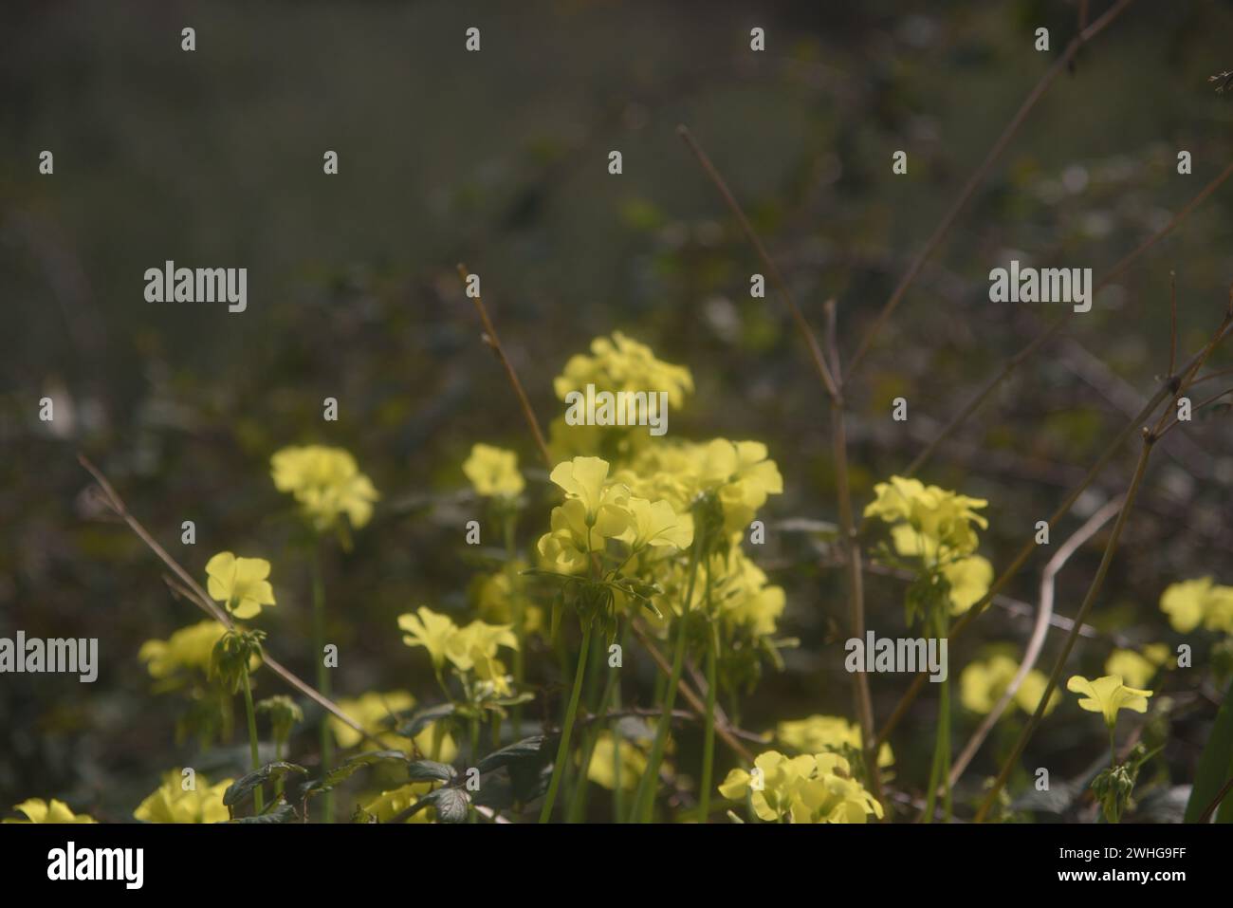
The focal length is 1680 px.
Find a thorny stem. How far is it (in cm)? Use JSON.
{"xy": [509, 372], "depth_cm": 65.9}
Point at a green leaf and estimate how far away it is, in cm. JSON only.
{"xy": [350, 770], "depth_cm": 59.0}
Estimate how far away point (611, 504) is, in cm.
57.5
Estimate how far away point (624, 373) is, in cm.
68.9
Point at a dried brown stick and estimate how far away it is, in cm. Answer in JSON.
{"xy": [206, 600], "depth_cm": 63.8}
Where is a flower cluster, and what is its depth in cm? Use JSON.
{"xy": [801, 789], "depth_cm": 57.9}
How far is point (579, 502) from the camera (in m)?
0.577
